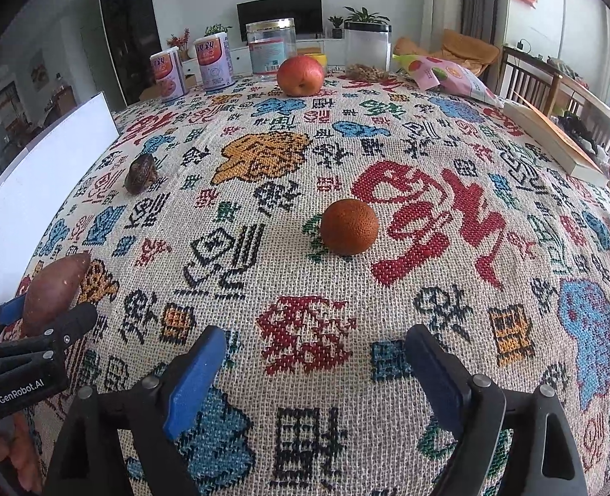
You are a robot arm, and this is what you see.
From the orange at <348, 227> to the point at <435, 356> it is 7.7cm.
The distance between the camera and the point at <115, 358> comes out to 11.1cm.
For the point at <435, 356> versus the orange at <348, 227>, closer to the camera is the point at <435, 356>.
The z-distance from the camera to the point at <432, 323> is 11.6cm.
